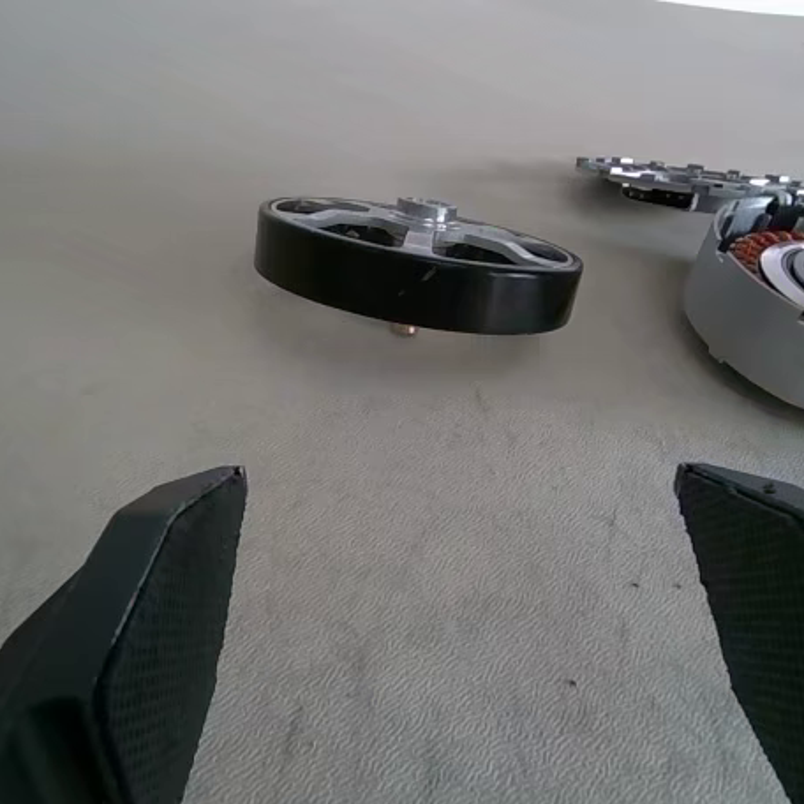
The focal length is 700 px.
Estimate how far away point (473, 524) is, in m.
0.139
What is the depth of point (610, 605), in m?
0.128
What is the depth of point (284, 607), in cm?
12.0
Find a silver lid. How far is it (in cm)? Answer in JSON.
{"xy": [692, 177], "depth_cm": 26.5}
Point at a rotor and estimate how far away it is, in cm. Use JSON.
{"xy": [418, 263], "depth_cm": 14.4}
